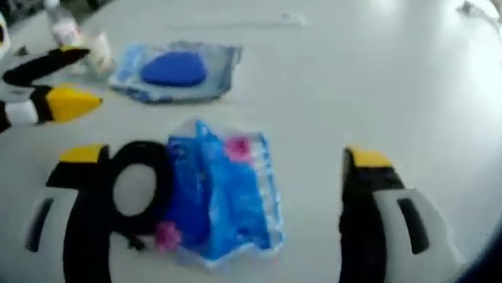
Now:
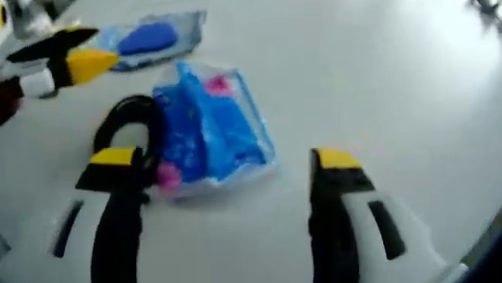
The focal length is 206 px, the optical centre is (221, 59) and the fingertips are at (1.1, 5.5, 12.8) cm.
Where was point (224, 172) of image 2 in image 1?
[224, 249]
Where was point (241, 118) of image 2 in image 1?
[255, 191]
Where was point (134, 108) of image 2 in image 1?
[142, 155]
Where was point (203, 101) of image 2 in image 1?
[217, 169]
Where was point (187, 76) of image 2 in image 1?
[205, 138]
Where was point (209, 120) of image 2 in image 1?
[219, 194]
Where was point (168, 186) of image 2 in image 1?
[166, 245]
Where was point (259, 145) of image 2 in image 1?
[267, 222]
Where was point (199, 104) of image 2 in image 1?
[212, 172]
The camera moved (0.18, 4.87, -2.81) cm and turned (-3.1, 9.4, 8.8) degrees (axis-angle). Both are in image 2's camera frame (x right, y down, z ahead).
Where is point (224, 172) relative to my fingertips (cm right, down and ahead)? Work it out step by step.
Match in image 1: (224, 249)
Lens distortion: too large to triangulate
Estimated depth ~ 13.5 cm
Right of the camera ~ 0.2 cm
Down from the camera ~ 8.3 cm
From the fingertips = (right, down, depth) - fingertips = (0.2, 8.3, 13.5) - (1.1, 5.5, 12.8) = (-0.9, 2.8, 0.7) cm
Between the fingers? no
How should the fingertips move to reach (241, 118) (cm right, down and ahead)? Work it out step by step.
Match in image 1: (255, 191)
Lens distortion: too large to triangulate
Estimated depth ~ 19.1 cm
Right of the camera ~ 1.9 cm
Down from the camera ~ 5.7 cm
From the fingertips = (right, down, depth) - fingertips = (1.9, 5.7, 19.1) - (1.1, 5.5, 12.8) = (0.8, 0.2, 6.3) cm
Between the fingers? no
